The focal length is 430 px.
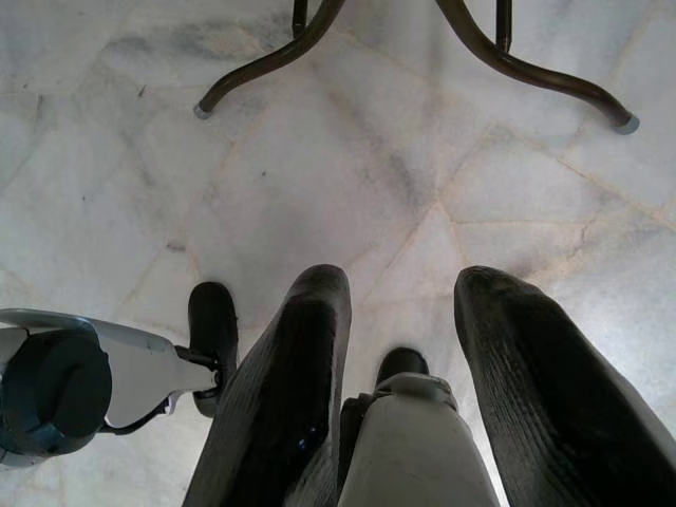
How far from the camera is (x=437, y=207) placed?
63.2 cm

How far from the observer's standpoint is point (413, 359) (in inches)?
23.44

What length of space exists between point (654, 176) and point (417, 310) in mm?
381

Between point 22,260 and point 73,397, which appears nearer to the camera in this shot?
point 73,397

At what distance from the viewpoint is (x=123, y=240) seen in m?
0.705

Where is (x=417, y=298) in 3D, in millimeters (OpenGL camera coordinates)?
(114, -70, -619)

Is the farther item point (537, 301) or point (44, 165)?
point (44, 165)

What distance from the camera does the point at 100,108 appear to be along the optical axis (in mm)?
751

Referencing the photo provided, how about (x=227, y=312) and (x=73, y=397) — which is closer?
(x=73, y=397)

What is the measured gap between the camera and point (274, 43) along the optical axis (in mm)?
704

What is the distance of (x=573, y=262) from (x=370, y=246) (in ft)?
0.940

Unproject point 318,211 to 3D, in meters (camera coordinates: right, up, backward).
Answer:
(-0.032, 0.059, -0.659)

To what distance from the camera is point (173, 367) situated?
462 mm

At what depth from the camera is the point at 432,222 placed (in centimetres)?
63.0

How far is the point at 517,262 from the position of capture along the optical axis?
607mm

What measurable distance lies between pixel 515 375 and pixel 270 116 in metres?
0.684

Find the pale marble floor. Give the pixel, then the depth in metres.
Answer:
(349, 180), 0.658 metres

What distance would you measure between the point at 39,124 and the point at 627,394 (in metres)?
0.953
